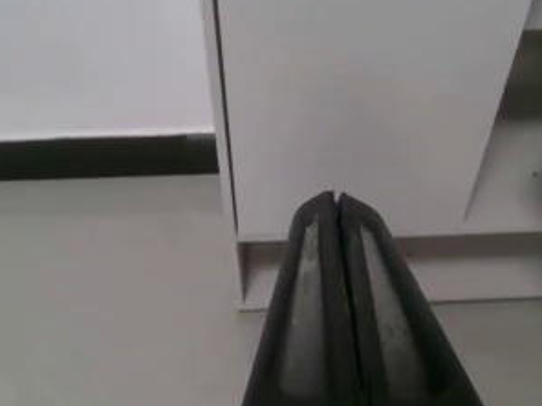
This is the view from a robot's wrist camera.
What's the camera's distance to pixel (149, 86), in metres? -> About 0.727 m.
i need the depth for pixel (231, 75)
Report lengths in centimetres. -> About 44.3 cm.
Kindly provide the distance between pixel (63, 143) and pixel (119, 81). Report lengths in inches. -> About 4.6 in.
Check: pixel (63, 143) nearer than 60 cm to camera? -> No.
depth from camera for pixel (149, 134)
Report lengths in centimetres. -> About 76.8 cm.
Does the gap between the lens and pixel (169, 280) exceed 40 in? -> No.
